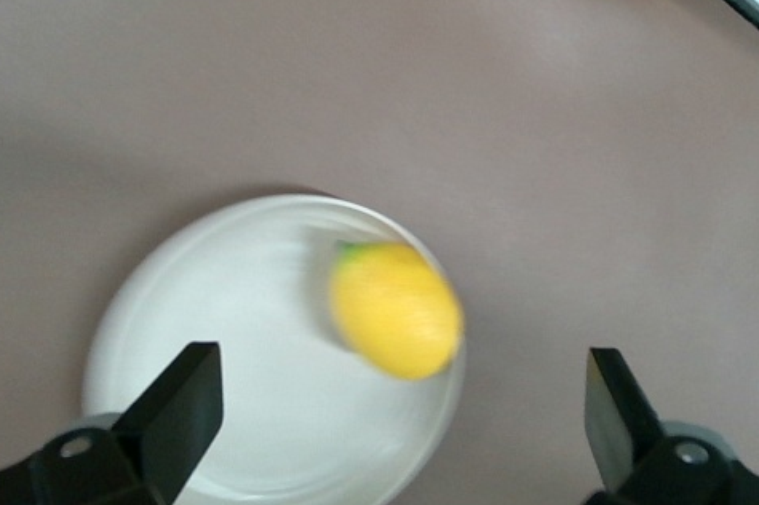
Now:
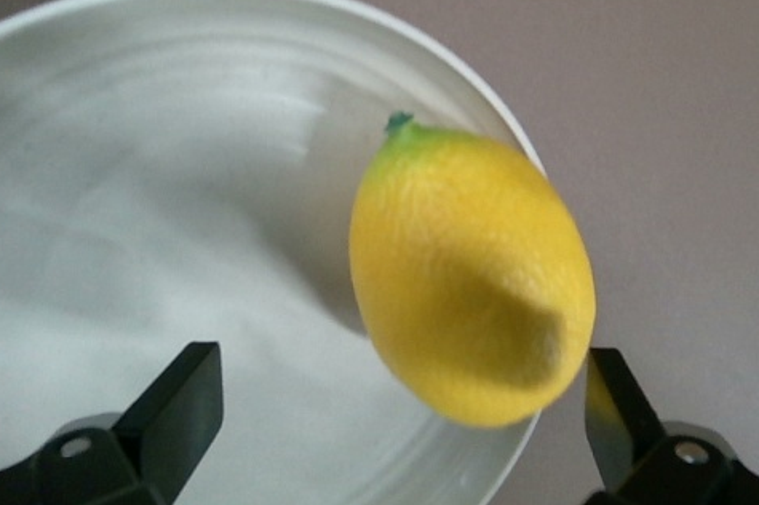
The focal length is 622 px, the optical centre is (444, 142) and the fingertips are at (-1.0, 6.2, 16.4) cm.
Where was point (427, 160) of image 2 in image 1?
[357, 261]
